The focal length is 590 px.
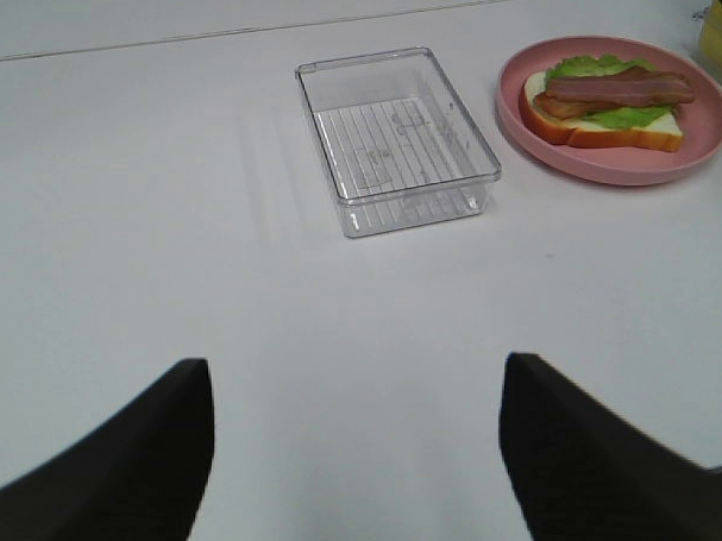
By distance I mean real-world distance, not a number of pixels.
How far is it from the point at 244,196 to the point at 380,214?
0.12 metres

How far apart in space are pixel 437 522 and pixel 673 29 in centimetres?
62.7

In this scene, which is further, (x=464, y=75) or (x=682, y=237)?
(x=464, y=75)

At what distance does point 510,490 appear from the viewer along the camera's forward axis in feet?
1.17

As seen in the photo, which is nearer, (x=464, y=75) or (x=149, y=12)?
(x=464, y=75)

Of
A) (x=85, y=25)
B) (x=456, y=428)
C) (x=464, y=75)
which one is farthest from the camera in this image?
(x=85, y=25)

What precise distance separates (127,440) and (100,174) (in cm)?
49.2

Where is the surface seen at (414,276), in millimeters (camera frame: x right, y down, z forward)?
(41, 5, 455)

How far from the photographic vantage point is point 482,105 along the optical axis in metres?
0.59

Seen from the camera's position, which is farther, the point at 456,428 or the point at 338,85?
the point at 338,85

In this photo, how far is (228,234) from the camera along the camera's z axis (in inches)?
18.84

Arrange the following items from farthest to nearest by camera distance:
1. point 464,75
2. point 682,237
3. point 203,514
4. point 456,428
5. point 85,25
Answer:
point 85,25
point 464,75
point 682,237
point 456,428
point 203,514

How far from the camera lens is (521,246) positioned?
47.4cm

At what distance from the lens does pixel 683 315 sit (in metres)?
0.43

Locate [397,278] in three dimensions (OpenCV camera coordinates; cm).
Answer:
(2.8, 0.6, 45.3)

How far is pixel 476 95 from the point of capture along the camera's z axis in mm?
599

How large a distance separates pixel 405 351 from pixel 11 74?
0.52 meters

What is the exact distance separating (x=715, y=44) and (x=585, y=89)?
19.1cm

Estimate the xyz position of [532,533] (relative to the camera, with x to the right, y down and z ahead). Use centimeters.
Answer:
(3.1, 4.7, 10.8)

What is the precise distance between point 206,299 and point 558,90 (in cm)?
36.2

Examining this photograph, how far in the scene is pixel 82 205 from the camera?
49.8cm

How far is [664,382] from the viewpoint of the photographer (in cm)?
40.0

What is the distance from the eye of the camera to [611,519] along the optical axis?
7.8 centimetres
